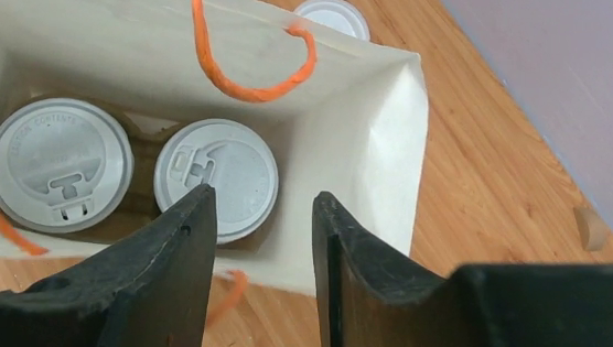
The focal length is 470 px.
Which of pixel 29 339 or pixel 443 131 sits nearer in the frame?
pixel 29 339

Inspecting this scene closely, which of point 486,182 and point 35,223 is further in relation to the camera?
point 486,182

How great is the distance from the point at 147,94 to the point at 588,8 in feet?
1.511

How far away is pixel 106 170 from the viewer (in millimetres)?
311

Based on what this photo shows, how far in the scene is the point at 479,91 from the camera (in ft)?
2.005

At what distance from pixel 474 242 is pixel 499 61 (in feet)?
0.798

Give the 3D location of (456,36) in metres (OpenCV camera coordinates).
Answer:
(0.199, -0.182, 0.626)

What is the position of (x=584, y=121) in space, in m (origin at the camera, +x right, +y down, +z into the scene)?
(0.329, -0.062, 0.571)

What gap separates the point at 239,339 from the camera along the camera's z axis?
43.4cm

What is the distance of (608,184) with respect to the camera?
1.932 ft

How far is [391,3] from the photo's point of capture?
606mm

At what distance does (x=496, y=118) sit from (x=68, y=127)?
0.501m

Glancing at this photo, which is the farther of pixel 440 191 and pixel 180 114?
pixel 440 191

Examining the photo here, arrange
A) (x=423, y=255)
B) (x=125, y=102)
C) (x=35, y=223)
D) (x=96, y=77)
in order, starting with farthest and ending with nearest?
(x=423, y=255)
(x=125, y=102)
(x=96, y=77)
(x=35, y=223)

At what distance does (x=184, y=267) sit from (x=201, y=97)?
263 mm

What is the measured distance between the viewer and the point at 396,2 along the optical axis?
609 mm

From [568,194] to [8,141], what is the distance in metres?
0.610

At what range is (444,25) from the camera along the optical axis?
62.6 cm

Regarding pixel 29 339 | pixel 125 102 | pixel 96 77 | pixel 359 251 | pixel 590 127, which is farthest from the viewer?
pixel 590 127

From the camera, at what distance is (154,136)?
1.334ft

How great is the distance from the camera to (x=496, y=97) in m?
0.618

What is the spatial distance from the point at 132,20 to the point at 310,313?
31.7cm

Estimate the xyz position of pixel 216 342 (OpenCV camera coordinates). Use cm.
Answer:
(-8.0, 14.9, 42.7)
